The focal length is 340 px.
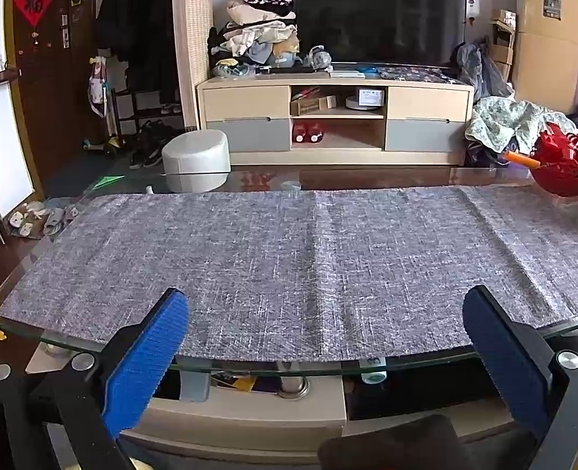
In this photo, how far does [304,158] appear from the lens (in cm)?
179.9

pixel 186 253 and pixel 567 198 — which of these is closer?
pixel 186 253

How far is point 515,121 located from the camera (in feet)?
4.917

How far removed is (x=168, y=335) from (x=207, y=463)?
64.4 cm

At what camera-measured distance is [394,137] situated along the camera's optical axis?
5.514 ft

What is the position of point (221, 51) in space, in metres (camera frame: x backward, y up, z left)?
(-1.726, 1.040, 0.416)

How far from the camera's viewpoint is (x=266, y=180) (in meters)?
0.742

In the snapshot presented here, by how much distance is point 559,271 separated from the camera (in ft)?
1.319

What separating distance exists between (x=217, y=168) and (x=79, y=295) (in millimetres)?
1132

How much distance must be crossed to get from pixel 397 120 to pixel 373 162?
0.889ft

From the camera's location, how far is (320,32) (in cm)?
173.9

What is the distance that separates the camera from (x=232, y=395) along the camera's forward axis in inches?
18.74

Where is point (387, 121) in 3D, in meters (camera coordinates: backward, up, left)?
(-1.634, 0.587, -0.507)

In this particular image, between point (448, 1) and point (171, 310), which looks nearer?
point (171, 310)

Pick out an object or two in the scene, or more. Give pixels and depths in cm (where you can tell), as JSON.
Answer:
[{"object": "dark square bin", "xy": [437, 457], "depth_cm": 35.4}, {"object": "grey cloth", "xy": [317, 265], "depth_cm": 47.8}, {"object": "glass table", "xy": [26, 325]}, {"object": "TV cabinet", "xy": [333, 122]}]

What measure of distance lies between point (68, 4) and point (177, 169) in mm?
1835

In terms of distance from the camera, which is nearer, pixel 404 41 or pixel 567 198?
pixel 567 198

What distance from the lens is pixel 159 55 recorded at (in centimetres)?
178.7
